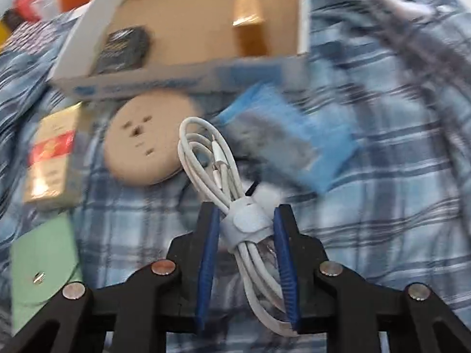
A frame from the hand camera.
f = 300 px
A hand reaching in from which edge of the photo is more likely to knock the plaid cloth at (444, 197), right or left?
right
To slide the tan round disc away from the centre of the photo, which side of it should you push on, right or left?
right
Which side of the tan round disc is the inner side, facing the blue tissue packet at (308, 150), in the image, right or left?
right
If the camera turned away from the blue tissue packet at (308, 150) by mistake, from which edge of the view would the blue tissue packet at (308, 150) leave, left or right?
right
